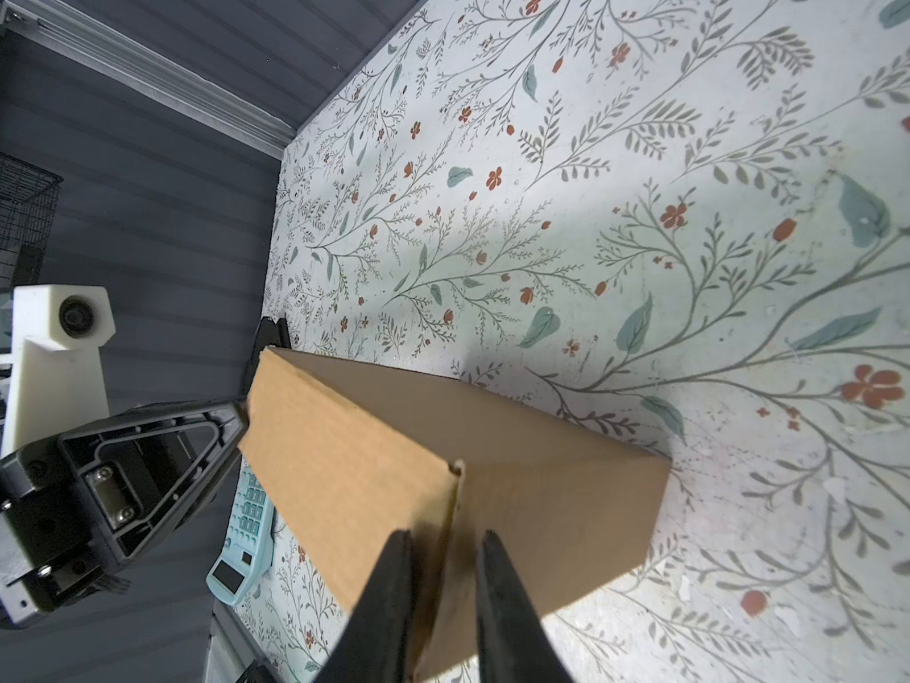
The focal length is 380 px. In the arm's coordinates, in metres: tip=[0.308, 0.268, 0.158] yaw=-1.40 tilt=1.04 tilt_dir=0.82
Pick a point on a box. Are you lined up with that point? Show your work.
Box: at (376, 449)
Where the gripper would land if it went straight down: (440, 552)
Error right in the picture ≈ -0.020 m
Error up in the picture ≈ 0.023 m
Picture right, in the arm's axes = (cos(yaw), sin(yaw)) = (cos(-1.40), sin(-1.40)) = (0.170, -0.985)
Picture up, in the arm's axes = (-sin(yaw), cos(yaw)) = (0.985, 0.170)
Move = error right · picture right + error up · picture up = -0.020 · (0.170, -0.985) + 0.023 · (0.985, 0.170) = (0.019, 0.024) m
Target = tip + move = (0.308, 0.268) + (0.019, 0.024) = (0.327, 0.292) m
Length of the move = √(0.019² + 0.024²) = 0.031 m
Lined up (within 0.02 m)? 0.031 ≥ 0.02, so no
